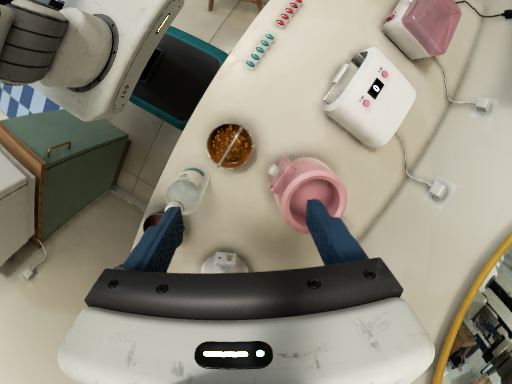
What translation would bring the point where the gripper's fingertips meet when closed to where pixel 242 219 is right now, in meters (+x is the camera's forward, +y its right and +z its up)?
(0.433, -0.027, -0.057)

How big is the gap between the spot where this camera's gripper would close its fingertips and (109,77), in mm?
378

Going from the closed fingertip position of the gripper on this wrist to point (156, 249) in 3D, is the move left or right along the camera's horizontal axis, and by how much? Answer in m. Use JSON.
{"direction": "left", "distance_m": 0.045}

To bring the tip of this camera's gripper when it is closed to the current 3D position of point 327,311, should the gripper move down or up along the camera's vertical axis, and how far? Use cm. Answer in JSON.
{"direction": "down", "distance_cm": 1.9}

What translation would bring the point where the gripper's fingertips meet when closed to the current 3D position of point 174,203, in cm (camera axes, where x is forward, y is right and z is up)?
(20.9, -13.3, -0.3)

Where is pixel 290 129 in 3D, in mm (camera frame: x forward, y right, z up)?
(512, 81, 148)

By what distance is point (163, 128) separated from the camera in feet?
4.108

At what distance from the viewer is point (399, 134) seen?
51.4 centimetres

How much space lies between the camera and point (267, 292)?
65 millimetres

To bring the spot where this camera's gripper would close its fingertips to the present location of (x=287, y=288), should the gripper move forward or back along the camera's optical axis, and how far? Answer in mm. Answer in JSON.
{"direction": "back", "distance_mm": 97}

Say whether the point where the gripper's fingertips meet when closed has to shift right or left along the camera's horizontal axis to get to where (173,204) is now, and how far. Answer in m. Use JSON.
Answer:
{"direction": "left", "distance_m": 0.133}

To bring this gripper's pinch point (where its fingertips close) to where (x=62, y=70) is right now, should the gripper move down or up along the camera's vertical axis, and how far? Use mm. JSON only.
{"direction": "up", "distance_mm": 213}

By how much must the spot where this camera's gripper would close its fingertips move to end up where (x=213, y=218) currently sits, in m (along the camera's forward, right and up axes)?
(0.429, -0.105, -0.054)

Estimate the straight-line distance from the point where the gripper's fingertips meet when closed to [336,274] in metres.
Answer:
0.100

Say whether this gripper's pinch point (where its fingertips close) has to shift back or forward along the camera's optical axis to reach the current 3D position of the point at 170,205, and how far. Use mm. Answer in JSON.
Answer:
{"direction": "forward", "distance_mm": 202}

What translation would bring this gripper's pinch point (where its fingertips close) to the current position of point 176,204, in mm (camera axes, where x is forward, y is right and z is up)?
(209, -129, -5)

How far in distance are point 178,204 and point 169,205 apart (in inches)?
0.65

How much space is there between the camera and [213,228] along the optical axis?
1.978 ft
